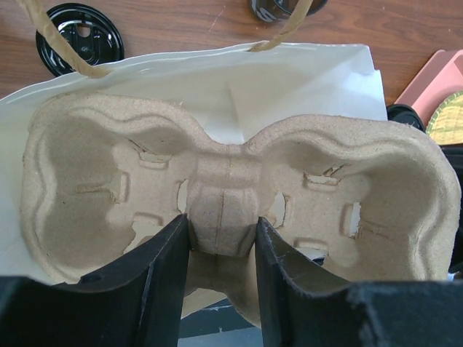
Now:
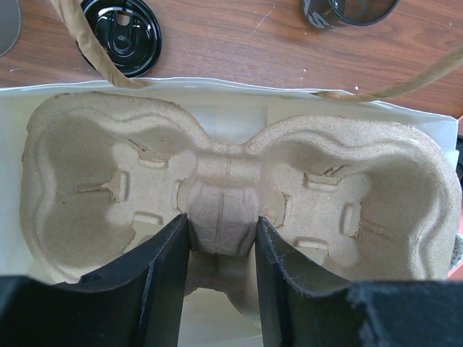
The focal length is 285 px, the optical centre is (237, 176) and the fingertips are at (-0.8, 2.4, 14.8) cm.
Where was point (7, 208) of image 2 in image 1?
[8, 207]
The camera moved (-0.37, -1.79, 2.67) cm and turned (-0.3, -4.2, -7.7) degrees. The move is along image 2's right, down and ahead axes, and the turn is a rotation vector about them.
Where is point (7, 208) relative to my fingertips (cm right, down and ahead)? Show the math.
In image 1: (8, 207)
Lens distortion: small
Corrected for the turn = (8, 207) rotated by (0.3, 4.2, 7.7) degrees = (39, 176)
Disparity in x = 39 − 7 = 32 px
Pixels from centre = 39 − 237 = -198 px
Depth = (focal length × move right − pixels from centre × move ahead) ÷ disparity = (285 × (-0.37) − (-198) × 2.67) ÷ 32 = (-105.45 − (-528.66)) ÷ 32 = 423.21 ÷ 32 = 13.2 cm
Right of the camera = (x − centre x) × depth ÷ focal length = (7 − 237) × 13.2 ÷ 285 = -10.7 cm
Down from the camera = (y − centre y) × depth ÷ focal length = (208 − 176) × 13.2 ÷ 285 = 1.5 cm
From the fingertips = (right, down, depth) − fingertips = (-10.7, 1.5, 13.2) − (-0.8, 2.4, 14.8) = (-9.9, -0.9, -1.6) cm
Would closing now pinch that exact spot? no
